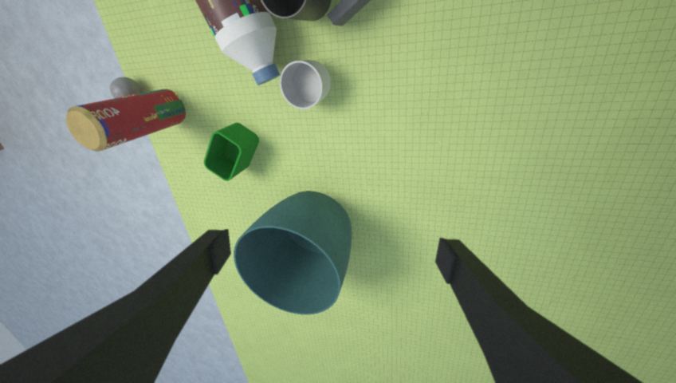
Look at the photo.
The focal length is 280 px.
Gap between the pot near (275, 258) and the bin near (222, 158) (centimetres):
7.0 cm
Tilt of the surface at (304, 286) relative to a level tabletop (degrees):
86°
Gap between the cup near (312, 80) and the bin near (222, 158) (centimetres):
9.3 cm
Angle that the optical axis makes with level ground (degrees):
57°
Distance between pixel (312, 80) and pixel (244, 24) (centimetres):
9.5 cm
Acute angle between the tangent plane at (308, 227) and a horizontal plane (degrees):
89°
